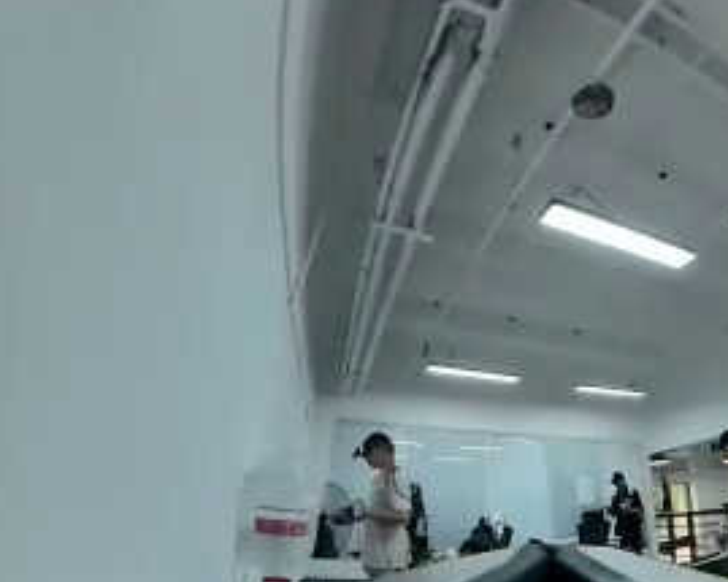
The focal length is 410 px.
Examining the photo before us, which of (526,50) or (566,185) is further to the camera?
(566,185)

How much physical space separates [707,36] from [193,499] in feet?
9.254

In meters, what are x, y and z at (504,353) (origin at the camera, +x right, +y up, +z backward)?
(1.914, -0.864, -5.454)

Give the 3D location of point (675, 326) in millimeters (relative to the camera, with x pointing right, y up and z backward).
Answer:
(4109, -397, -4377)

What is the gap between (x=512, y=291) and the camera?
453.4 cm

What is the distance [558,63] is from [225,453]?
2642 millimetres

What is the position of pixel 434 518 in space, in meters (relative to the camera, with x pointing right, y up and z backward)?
(0.686, -2.779, -4.579)

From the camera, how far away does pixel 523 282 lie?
14.218 feet

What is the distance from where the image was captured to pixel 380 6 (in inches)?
74.62

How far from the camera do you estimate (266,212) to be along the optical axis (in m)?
1.458

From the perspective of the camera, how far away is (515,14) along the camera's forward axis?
2.041 metres

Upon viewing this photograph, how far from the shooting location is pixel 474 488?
469.8 cm

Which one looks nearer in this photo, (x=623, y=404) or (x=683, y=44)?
(x=683, y=44)

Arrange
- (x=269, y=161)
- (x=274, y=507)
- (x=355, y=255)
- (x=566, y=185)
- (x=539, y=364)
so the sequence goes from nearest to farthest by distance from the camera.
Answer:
1. (x=269, y=161)
2. (x=274, y=507)
3. (x=566, y=185)
4. (x=355, y=255)
5. (x=539, y=364)

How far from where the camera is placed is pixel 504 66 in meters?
2.350

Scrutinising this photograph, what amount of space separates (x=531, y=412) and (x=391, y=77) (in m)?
4.418

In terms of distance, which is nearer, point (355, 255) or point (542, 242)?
point (542, 242)

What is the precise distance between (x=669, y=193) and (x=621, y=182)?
46.3 centimetres

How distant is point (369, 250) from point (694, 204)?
8.975ft

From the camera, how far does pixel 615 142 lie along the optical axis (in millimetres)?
2514

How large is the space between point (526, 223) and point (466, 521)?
3661 millimetres

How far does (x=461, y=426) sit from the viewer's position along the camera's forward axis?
507.7 centimetres

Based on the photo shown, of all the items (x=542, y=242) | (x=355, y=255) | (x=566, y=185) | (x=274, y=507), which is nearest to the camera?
(x=274, y=507)
